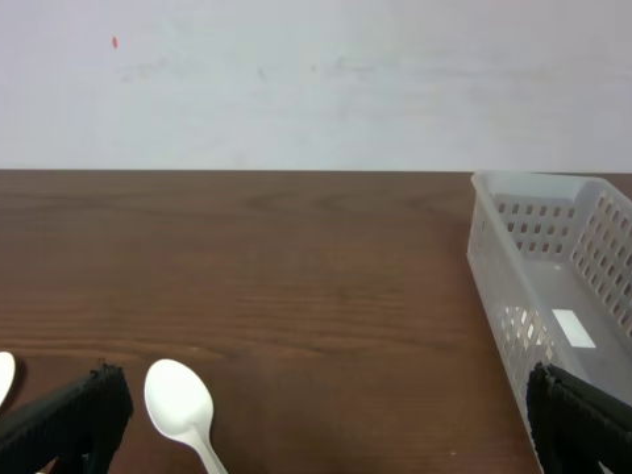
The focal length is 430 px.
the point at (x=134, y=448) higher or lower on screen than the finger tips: lower
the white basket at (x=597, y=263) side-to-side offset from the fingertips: right 25 centimeters
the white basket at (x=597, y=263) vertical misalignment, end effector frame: down 12 centimeters
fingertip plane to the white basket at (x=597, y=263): 27 centimeters
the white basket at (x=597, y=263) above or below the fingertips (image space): above
